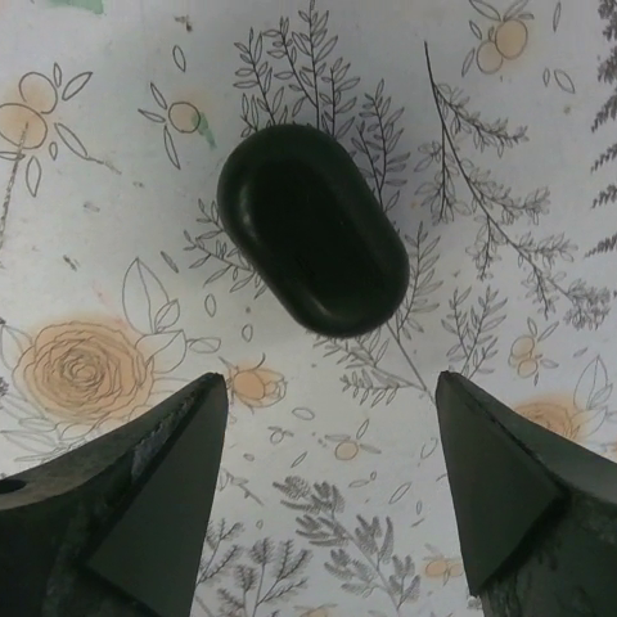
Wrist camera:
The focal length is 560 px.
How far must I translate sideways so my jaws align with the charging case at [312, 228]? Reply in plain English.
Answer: Roughly 0.5 cm to the left.
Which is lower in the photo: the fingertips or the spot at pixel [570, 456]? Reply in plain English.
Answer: The spot at pixel [570, 456] is lower in the photo.
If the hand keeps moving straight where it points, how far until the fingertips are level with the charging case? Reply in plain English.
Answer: Estimated 3.0 cm.
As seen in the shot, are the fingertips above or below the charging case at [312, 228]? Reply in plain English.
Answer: The fingertips appear below the charging case at [312, 228] in the shot.
